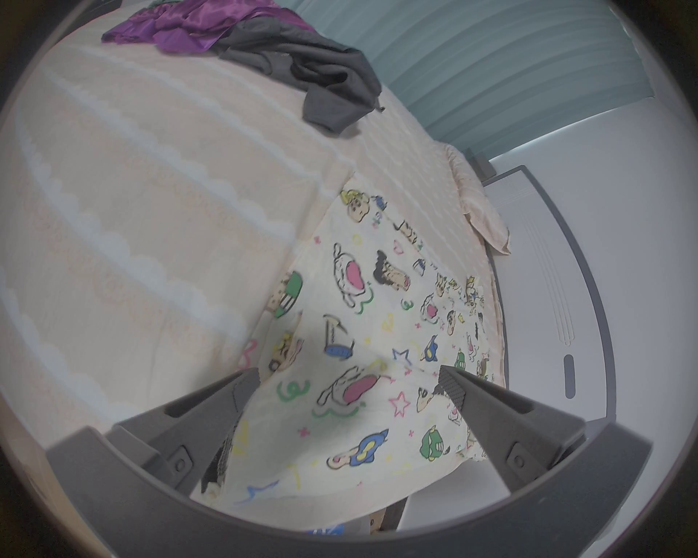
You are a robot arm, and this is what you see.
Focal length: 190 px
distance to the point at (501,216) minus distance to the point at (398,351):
68cm
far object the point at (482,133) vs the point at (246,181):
the point at (482,133)
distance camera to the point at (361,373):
14cm
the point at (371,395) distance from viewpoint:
14cm
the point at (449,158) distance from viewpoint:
84cm
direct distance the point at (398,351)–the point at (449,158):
110cm
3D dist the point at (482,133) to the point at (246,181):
175cm
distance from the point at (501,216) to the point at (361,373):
121cm
